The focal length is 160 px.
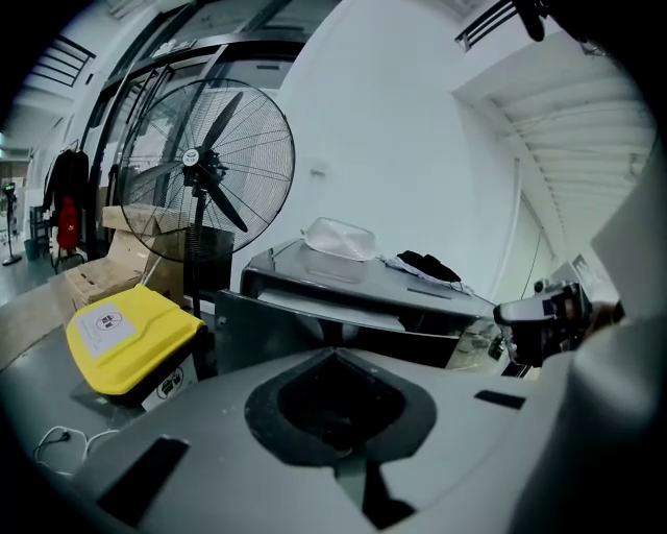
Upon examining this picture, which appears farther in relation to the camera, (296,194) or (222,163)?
(296,194)

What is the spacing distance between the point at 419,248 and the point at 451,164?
690 millimetres

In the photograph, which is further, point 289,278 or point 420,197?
point 420,197

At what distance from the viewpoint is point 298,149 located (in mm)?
737

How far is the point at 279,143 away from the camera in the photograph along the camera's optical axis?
532 mm

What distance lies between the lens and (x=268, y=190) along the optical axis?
0.583 meters

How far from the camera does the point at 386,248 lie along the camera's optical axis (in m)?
0.956

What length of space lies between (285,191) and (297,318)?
24.32 inches

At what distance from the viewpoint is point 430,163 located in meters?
0.840

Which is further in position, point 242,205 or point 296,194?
point 296,194

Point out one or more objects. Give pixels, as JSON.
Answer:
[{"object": "detergent drawer", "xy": [312, 304]}]

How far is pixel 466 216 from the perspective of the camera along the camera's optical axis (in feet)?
3.211

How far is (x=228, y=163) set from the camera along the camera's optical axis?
518mm

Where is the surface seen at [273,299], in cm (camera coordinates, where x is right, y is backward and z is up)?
(-6.3, -15.9, -3.3)

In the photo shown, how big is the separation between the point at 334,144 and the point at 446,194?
2.725 ft

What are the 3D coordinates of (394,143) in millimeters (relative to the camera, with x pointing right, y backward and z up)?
(376, -783, 771)

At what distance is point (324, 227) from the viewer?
0.365 m

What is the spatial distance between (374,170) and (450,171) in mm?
614
